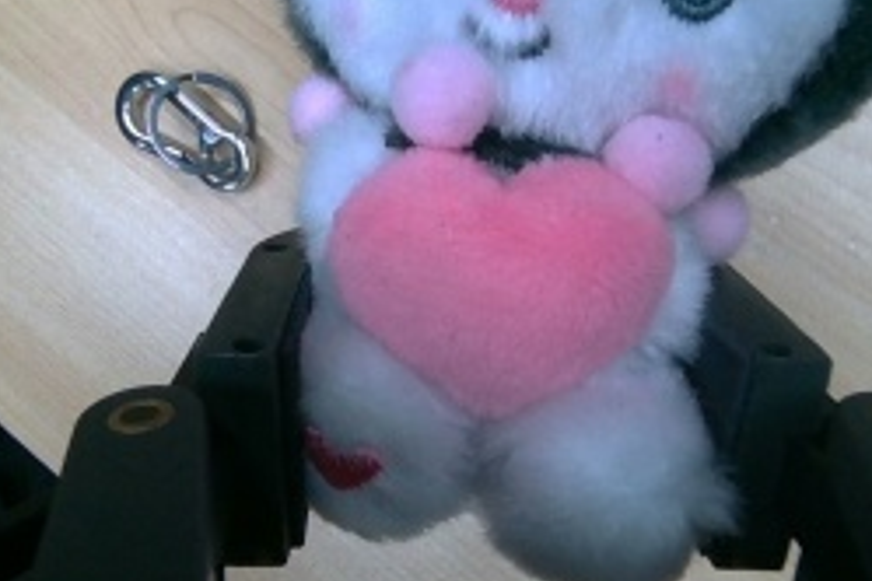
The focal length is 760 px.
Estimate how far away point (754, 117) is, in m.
0.06
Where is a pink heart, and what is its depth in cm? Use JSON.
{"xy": [502, 271], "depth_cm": 5.7}
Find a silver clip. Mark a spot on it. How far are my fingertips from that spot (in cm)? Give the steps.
Where the fingertips would meet: pixel (475, 306), depth ≈ 11.2 cm
Silver clip: pixel (201, 96), depth ≈ 22.6 cm
Ahead = object depth − fingertip depth = 22.6 − 11.2 = 11.4 cm
Right of the fingertips ≈ -7.2 cm
Down from the fingertips ≈ -5.6 cm
Distance = √(ahead² + right² + down²) = √(11.4² + (-7.2)² + (-5.6)²) = 14.6 cm
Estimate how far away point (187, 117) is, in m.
0.22
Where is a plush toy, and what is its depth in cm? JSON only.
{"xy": [600, 19], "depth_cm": 5.9}
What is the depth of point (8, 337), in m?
0.24
